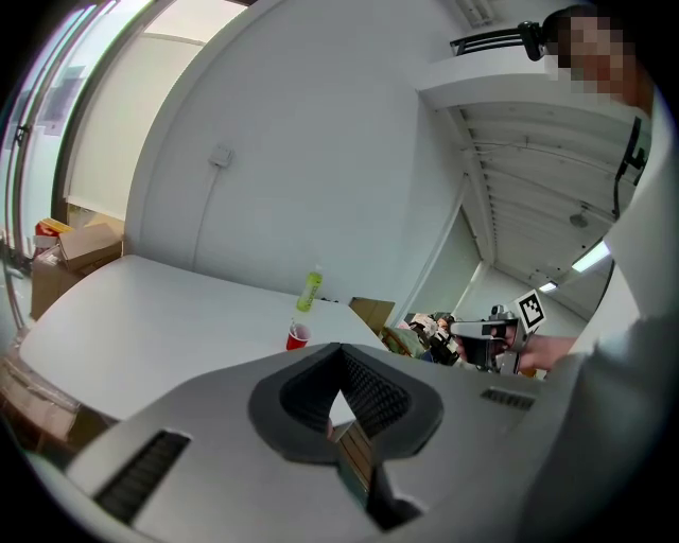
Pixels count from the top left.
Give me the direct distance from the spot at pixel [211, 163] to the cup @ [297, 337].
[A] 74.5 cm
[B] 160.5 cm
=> [A]
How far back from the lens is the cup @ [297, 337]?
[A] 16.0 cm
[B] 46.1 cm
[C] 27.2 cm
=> [B]
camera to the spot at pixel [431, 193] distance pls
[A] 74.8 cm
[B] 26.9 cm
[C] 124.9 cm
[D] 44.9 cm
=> [C]
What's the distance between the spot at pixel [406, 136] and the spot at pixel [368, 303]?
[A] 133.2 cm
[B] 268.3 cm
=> [A]
